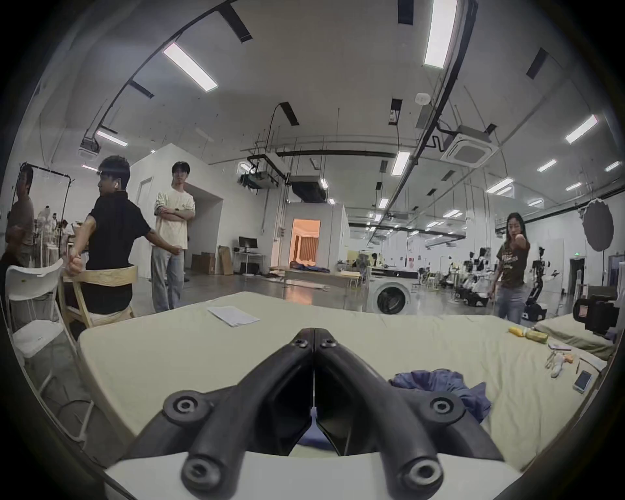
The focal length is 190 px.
- the spot at pixel (x=404, y=256) distance to camera: 818 centimeters.
- the spot at pixel (x=341, y=95) to the spot at pixel (x=223, y=114) straight line: 403 centimeters.
- depth excess of the spot at pixel (x=268, y=196) over the spot at pixel (x=223, y=114): 226 centimeters.
- distant one of the spot at pixel (x=319, y=184), the spot at pixel (x=341, y=95): The spot at pixel (x=319, y=184).
- d(the spot at pixel (x=213, y=219), the spot at pixel (x=319, y=184)): 370 centimeters.
